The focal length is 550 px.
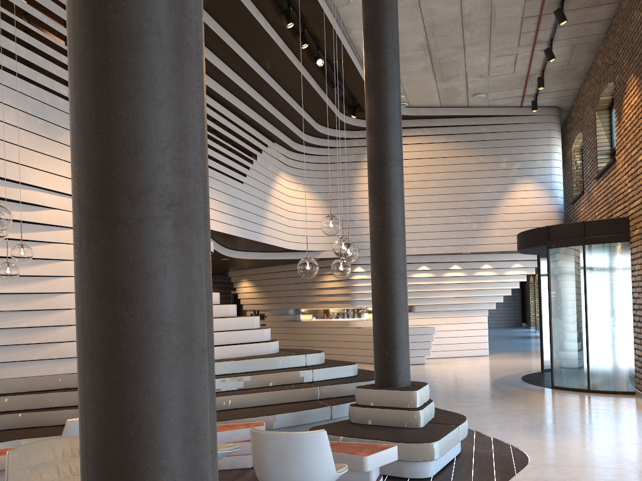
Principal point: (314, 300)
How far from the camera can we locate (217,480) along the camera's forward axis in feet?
5.23

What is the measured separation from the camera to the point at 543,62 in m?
10.8

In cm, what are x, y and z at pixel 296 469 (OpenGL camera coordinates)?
(-12, -111, -361)

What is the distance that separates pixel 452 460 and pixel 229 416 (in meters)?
2.41

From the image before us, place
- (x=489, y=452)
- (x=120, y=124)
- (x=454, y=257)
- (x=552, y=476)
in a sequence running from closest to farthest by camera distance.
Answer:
(x=120, y=124) < (x=552, y=476) < (x=489, y=452) < (x=454, y=257)

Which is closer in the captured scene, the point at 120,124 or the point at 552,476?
the point at 120,124

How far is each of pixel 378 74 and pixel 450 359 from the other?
33.2ft

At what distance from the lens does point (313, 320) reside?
1586 cm

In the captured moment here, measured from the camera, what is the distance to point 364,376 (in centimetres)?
773

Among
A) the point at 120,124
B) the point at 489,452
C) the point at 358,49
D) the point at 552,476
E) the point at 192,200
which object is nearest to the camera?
the point at 120,124

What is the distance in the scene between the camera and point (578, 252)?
29.5ft

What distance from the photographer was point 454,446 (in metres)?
5.50

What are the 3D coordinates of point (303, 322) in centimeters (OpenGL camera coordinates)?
(-33, -64, -1571)

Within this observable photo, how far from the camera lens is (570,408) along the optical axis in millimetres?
7721

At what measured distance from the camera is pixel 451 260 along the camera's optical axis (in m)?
14.1

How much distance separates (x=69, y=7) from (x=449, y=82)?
37.3 feet

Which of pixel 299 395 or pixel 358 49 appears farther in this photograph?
pixel 358 49

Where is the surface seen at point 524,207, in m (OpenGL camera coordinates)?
(5.06, 2.24, -13.33)

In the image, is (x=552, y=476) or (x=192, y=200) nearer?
(x=192, y=200)

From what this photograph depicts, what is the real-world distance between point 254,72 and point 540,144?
752 cm

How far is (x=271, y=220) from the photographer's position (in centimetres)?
1192

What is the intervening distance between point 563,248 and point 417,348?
5.13 meters

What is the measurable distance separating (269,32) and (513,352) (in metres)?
11.2
